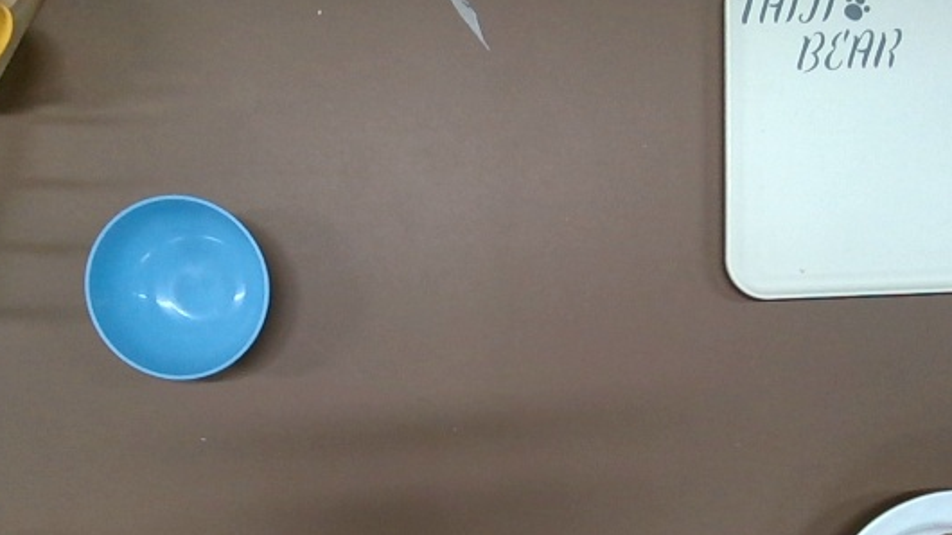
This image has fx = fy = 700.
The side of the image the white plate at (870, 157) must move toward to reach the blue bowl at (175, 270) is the left.
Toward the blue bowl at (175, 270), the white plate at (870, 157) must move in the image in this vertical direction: down.
